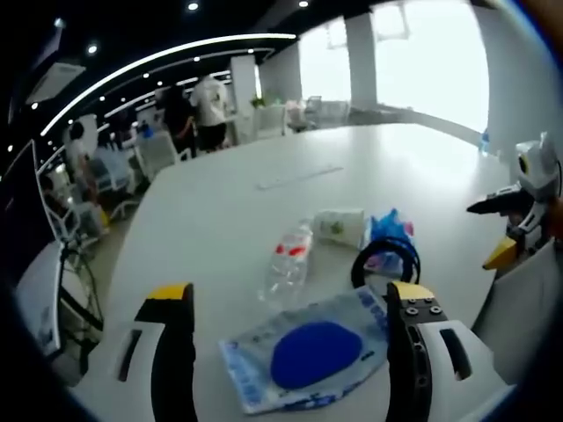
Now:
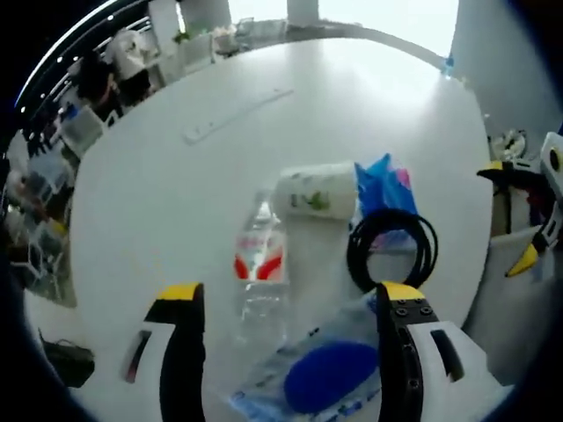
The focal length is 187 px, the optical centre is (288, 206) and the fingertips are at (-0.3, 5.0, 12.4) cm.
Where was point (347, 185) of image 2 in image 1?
[356, 219]
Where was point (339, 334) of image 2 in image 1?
[332, 315]
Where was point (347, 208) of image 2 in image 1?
[355, 236]
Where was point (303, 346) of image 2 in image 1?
[302, 315]
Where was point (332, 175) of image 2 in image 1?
[349, 212]
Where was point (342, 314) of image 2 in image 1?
[337, 298]
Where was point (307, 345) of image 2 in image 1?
[306, 315]
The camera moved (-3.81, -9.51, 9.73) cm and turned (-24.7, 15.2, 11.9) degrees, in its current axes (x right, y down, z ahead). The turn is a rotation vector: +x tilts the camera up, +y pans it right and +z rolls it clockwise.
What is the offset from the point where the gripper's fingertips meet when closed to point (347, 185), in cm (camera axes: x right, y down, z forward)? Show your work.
Match in image 1: (356, 219)
Lens distortion: small
With the camera's turn undone = (356, 219) rotated by (24.7, -15.2, -11.9) degrees = (299, 127)
Shift in y = 127 - 185 = -58 px
Pixels from centre = 127 - 206 = -79 px
Depth = (focal length * move down - pixels from centre * move ahead) / shift = (187 * (-9.51) - (-79) * 9.73) / (-58) = (-1778.37 - (-768.67)) / (-58) = -1009.7 / (-58) = 17.4 cm
Right of the camera = (x - centre x) * depth / focal length = (347 - 288) * 17.4 / 187 = 5.5 cm
Down from the camera = (y - centre y) * depth / focal length = (185 - 206) * 17.4 / 187 = -2.0 cm
Offset = (right, down, depth) - fingertips = (5.5, -2.0, 17.4) - (-0.3, 5.0, 12.4) = (5.8, -7.0, 5.0) cm
Between the fingers? no
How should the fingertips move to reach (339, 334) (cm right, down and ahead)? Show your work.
Match in image 1: (332, 315)
Lens distortion: too large to triangulate
Estimated depth: about 14.6 cm
Right of the camera: about 4.9 cm
Down from the camera: about 12.5 cm
Offset = (right, down, depth) - fingertips = (4.9, 12.5, 14.6) - (-0.3, 5.0, 12.4) = (5.2, 7.5, 2.2) cm
Between the fingers? no
